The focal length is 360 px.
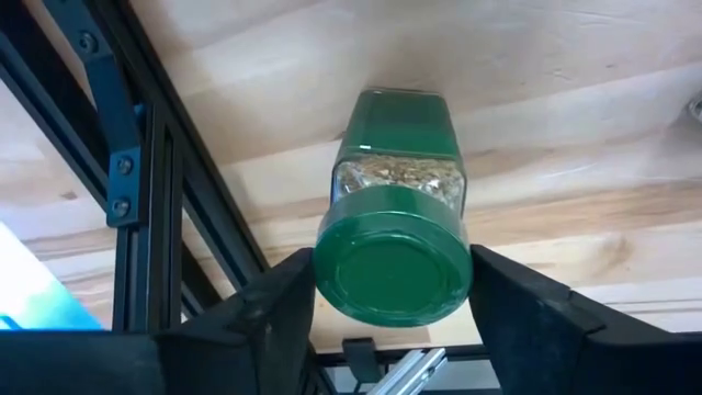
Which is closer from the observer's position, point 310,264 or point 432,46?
point 310,264

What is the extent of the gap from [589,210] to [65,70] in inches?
12.40

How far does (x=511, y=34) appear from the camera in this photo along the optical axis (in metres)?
0.160

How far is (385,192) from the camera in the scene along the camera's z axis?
3.91 inches

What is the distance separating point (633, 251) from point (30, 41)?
36.9cm

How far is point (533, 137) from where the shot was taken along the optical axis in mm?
186

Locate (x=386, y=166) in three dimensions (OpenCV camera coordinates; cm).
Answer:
(1.1, -1.1, 11.5)

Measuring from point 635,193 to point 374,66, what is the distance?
0.161 m

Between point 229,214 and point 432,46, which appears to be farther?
point 229,214

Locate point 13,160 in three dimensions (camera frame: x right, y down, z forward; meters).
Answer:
(-0.234, -0.027, 0.242)

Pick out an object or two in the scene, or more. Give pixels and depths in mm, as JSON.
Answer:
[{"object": "green-lidded square spice jar", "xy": [396, 165], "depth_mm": 115}]

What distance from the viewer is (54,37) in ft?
0.636

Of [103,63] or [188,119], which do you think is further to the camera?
[188,119]

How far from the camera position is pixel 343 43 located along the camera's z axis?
173 mm

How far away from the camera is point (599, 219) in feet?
0.685

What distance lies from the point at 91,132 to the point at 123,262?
0.102m

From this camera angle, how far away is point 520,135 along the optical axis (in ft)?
0.610

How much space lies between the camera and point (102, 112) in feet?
0.572
